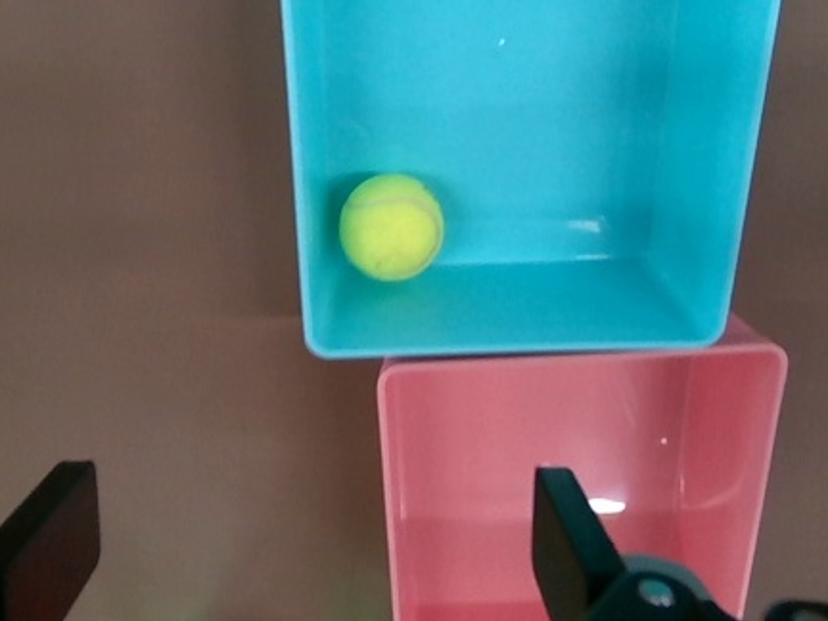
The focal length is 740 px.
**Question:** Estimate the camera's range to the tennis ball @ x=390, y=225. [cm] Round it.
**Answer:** I'd estimate 44cm.

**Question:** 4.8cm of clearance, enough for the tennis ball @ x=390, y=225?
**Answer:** no

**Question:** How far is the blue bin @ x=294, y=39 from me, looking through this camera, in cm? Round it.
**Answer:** The depth is 36cm.

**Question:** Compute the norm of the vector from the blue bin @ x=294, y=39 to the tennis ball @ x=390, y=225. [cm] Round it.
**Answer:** 14cm

